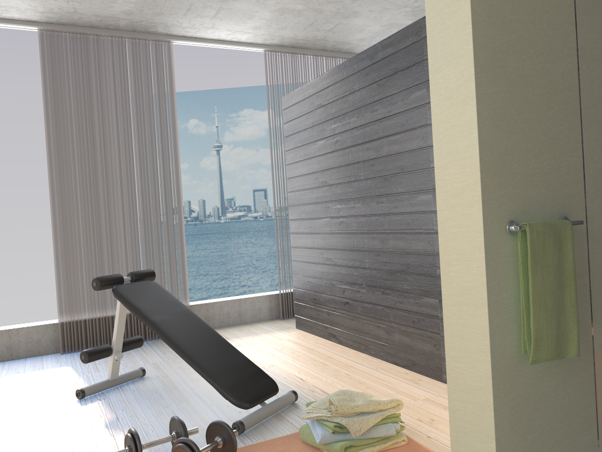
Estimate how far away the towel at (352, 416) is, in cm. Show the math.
Endpoints: (302, 417), (402, 403)
Real size: about 46.2 cm
Size in the image = sqrt((402 - 302)^2 + (417 - 403)^2) = 101 px
Focal length: about 520 px
Distance = focal length * real size / size in the image = 520 * 46.2 / 101 = 237.9 cm
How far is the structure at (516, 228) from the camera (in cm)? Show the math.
Endpoints: (506, 227), (584, 221)
Real size: about 24.5 cm
Size in the image = sqrt((584 - 506)^2 + (227 - 221)^2) = 78 px
Distance = focal length * real size / size in the image = 520 * 24.5 / 78 = 163.3 cm
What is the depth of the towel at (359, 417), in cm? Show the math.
Endpoints: (302, 417), (403, 404)
Real size: about 46.8 cm
Size in the image = sqrt((403 - 302)^2 + (417 - 404)^2) = 102 px
Distance = focal length * real size / size in the image = 520 * 46.8 / 102 = 238.6 cm
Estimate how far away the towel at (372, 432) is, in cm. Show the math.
Endpoints: (306, 423), (399, 427)
Real size: about 42.6 cm
Size in the image = sqrt((399 - 306)^2 + (427 - 423)^2) = 93 px
Distance = focal length * real size / size in the image = 520 * 42.6 / 93 = 238.2 cm
